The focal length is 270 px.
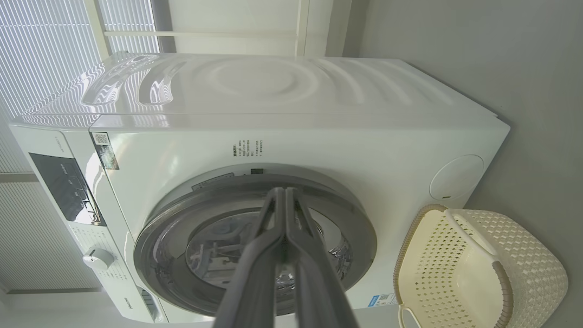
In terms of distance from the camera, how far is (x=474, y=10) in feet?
1.89

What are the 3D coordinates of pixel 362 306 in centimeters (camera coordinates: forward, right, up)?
(69.1, 18.3, -37.3)

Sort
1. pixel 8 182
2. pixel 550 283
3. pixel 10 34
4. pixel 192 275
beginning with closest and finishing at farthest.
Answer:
pixel 550 283, pixel 192 275, pixel 10 34, pixel 8 182

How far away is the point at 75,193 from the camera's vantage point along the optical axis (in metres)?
0.45

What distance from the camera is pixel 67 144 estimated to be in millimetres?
396

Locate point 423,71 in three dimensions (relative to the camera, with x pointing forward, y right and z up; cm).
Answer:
(74.6, 35.6, 24.9)

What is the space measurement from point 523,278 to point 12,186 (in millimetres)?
2259

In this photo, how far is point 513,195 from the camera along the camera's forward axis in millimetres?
489

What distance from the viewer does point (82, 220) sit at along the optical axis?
0.49 m

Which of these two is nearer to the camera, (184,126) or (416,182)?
(184,126)

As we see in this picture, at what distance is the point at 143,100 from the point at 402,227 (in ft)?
1.80

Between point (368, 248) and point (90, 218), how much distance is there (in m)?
0.53

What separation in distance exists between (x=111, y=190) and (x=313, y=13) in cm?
109.9

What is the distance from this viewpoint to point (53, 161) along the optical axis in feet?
1.36

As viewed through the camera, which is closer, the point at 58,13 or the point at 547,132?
the point at 547,132

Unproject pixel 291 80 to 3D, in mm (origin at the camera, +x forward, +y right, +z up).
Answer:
(584, -2, 180)

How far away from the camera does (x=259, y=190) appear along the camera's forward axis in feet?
1.37

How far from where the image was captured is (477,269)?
1.825 ft

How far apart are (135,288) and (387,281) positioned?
600 millimetres

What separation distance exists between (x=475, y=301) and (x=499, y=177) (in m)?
0.27

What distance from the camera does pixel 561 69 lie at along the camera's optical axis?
41.1 centimetres

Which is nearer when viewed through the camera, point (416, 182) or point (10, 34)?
point (416, 182)

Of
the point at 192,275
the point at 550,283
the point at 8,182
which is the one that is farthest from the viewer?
the point at 8,182
